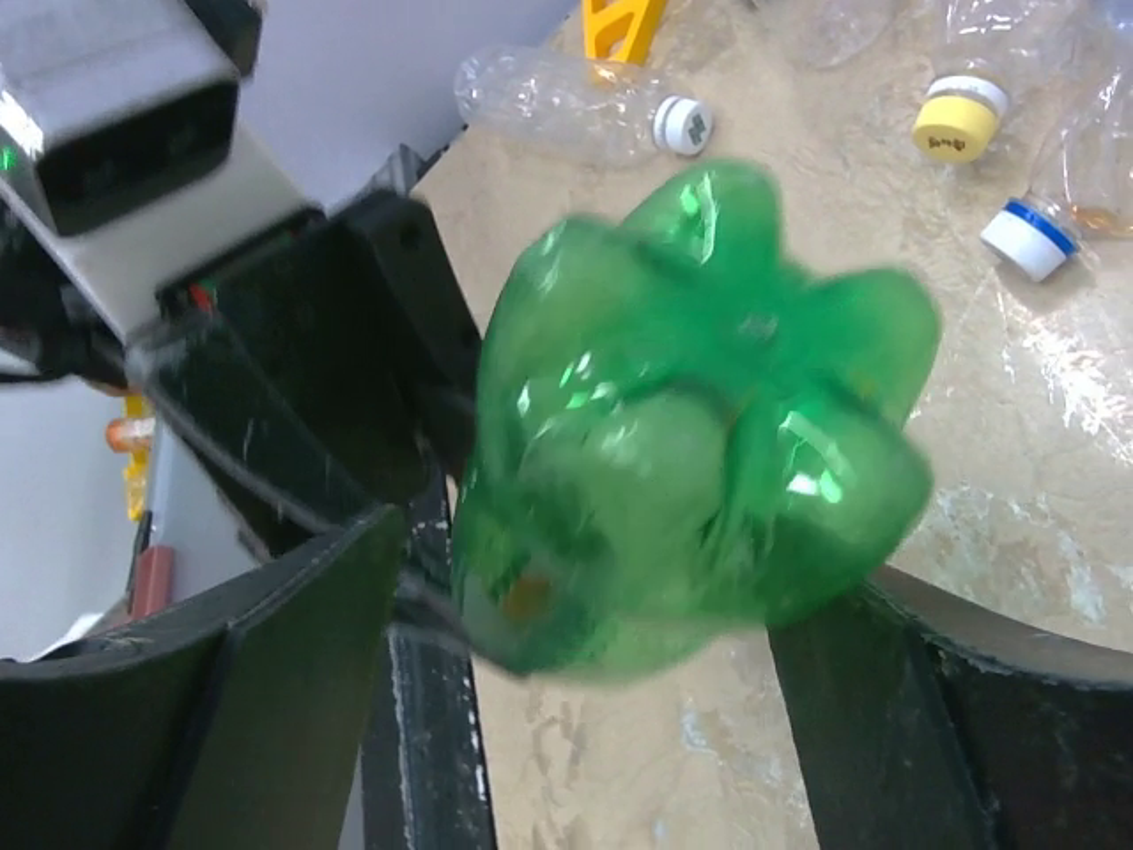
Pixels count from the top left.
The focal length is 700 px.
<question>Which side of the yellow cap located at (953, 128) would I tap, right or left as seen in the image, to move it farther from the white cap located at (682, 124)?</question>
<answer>Left</answer>
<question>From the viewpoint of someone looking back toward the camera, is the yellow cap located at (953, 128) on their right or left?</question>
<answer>Left</answer>
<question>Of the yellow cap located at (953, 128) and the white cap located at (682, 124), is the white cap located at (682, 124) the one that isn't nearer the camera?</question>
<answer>Yes</answer>
